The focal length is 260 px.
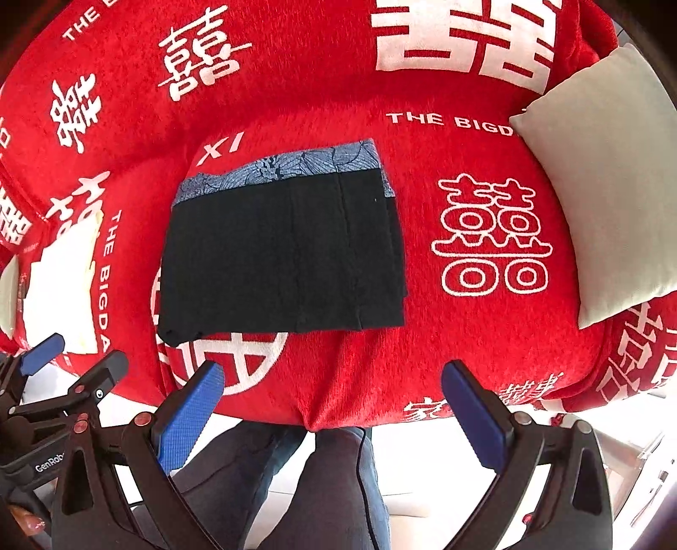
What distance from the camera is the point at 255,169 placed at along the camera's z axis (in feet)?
0.861

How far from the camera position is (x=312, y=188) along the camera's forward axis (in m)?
0.255

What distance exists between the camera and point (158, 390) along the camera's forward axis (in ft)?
1.172

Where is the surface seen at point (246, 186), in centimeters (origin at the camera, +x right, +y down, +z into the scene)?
(-9.6, -11.4, 26.7)

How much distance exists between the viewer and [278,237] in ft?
0.846

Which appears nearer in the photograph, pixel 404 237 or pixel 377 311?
pixel 377 311

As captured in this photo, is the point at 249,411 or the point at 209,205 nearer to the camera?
the point at 209,205

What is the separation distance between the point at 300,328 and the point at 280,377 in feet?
0.331

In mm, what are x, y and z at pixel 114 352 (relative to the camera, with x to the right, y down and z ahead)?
(-136, 40, 117)

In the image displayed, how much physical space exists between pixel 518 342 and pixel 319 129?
422 millimetres

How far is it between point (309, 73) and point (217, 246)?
300mm

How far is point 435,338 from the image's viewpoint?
0.284 m

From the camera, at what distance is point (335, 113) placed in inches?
14.27

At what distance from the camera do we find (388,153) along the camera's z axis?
330mm

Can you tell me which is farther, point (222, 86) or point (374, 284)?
point (222, 86)

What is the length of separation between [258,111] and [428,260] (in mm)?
376

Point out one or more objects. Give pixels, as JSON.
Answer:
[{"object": "grey-white cushion", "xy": [609, 169]}]

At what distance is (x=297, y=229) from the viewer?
25.6cm
